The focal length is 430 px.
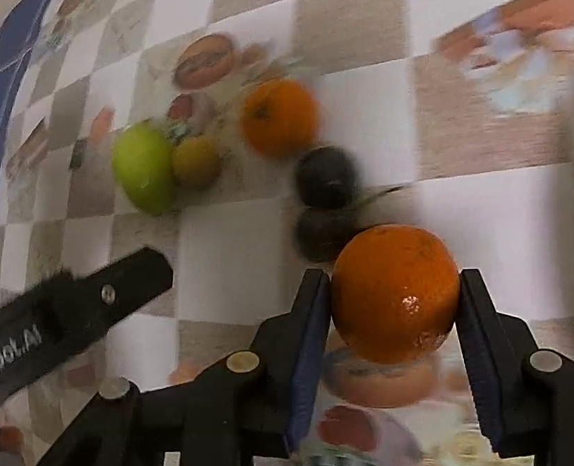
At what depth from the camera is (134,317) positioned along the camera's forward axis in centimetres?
24.5

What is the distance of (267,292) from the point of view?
20.1cm

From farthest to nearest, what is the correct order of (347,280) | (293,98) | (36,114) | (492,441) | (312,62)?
(36,114)
(312,62)
(293,98)
(347,280)
(492,441)

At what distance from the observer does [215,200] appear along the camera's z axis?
0.227 m

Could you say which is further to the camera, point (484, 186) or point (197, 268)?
point (197, 268)

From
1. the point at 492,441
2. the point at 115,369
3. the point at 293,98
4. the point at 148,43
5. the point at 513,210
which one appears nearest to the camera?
the point at 492,441

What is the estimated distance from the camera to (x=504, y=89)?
15.8 cm

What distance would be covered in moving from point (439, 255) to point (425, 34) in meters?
0.126

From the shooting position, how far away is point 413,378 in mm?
161

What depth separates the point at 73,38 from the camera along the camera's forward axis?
0.369 m

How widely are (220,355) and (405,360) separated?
11.9 cm

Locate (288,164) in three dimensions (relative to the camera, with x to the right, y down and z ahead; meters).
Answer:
(0.000, -0.033, 0.207)

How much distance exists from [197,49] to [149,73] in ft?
0.151

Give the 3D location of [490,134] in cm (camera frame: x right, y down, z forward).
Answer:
(8.3, -4.0, 15.9)

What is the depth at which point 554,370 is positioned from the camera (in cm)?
6.9

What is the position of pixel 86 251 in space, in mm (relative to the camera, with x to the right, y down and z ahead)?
(-143, 17, 282)

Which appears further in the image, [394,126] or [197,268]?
[197,268]

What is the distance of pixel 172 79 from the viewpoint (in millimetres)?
266

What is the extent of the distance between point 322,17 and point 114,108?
0.172m

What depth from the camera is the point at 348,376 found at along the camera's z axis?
0.175 meters

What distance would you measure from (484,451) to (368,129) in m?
0.148

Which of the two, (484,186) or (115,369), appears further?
(115,369)

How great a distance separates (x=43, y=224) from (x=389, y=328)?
321 millimetres
